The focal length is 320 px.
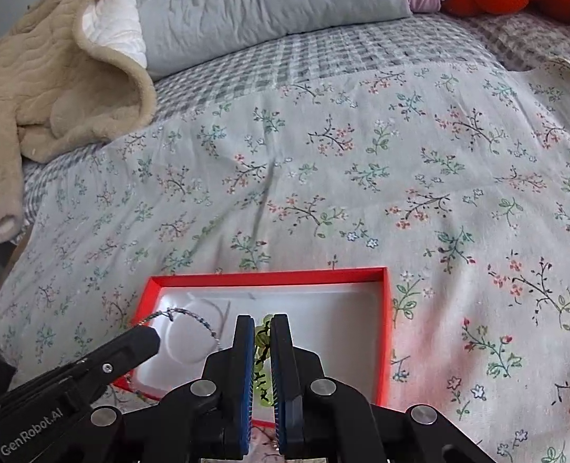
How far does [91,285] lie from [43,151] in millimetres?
660

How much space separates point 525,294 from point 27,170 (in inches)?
44.21

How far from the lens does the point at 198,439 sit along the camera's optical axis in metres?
0.062

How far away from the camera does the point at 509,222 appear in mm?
216

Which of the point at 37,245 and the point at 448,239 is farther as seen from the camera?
the point at 37,245

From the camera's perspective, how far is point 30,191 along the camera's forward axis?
2.051 ft

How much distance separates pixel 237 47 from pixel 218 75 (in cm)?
12.5

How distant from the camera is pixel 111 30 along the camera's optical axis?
1.675ft

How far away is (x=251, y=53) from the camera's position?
57.9 cm

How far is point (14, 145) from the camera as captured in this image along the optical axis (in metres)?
0.655

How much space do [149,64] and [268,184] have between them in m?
0.511

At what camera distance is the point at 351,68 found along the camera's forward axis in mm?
391

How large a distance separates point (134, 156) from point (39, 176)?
16.43 inches

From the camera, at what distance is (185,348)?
21.1 centimetres

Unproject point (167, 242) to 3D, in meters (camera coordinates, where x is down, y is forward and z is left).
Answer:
(0.011, 0.348, 0.131)

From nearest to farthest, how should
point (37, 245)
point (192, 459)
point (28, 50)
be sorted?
point (192, 459) → point (37, 245) → point (28, 50)

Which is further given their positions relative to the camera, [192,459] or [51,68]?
[51,68]

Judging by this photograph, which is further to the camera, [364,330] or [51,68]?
[51,68]

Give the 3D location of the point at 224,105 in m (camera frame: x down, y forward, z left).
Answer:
(-0.174, 0.416, 0.082)

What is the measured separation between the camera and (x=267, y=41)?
609 mm

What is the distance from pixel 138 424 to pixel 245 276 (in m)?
0.145

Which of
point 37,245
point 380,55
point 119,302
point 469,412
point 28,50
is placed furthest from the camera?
point 28,50

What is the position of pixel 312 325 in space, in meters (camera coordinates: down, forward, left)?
(0.055, 0.186, -0.017)
